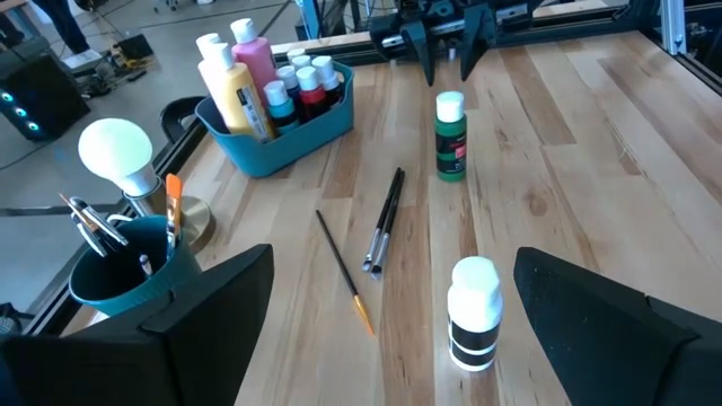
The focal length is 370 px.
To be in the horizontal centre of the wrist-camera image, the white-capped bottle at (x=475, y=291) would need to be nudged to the left.
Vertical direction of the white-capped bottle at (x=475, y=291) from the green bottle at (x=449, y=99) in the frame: down
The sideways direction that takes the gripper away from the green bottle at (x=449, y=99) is left.
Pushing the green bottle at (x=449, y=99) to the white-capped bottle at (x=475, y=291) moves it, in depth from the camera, closer
